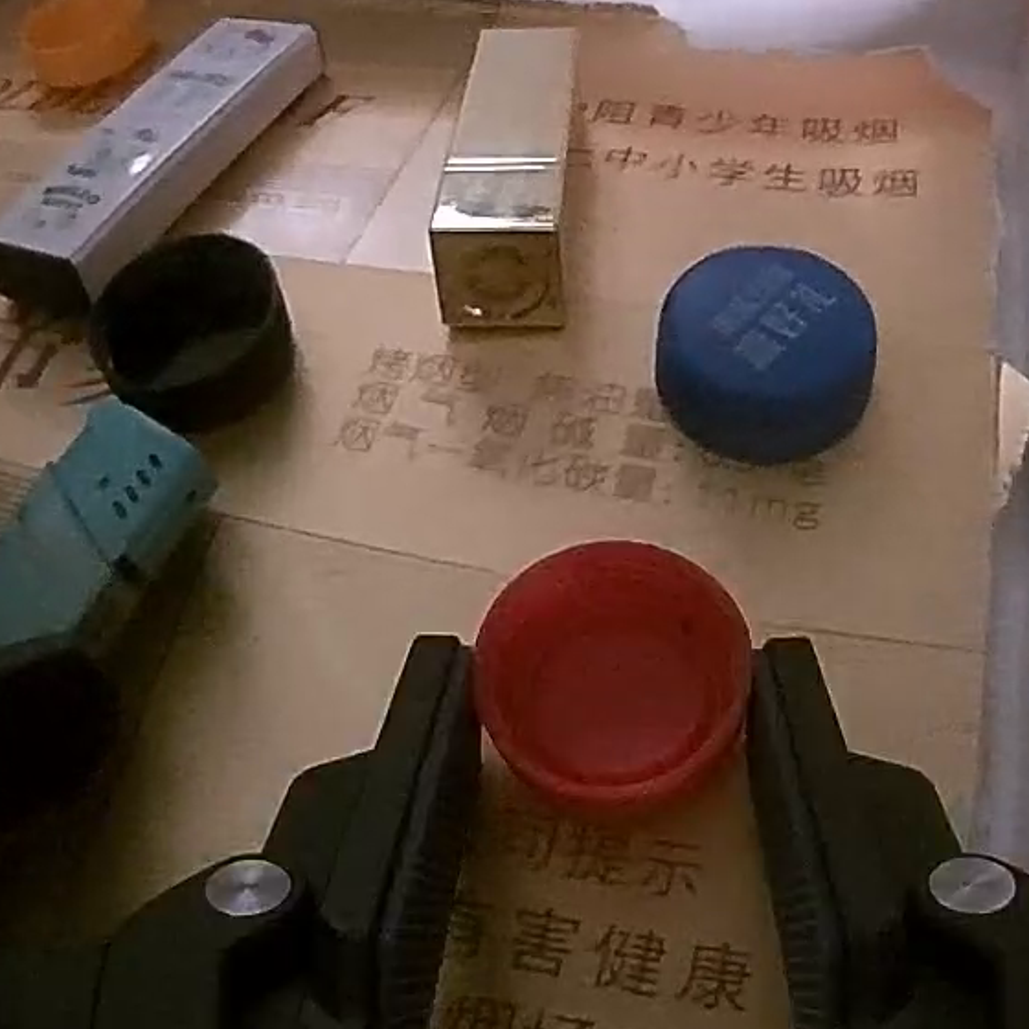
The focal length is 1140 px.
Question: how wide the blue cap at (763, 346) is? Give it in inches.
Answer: 1.2 inches

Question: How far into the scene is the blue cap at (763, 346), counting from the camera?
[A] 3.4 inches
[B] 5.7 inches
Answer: B

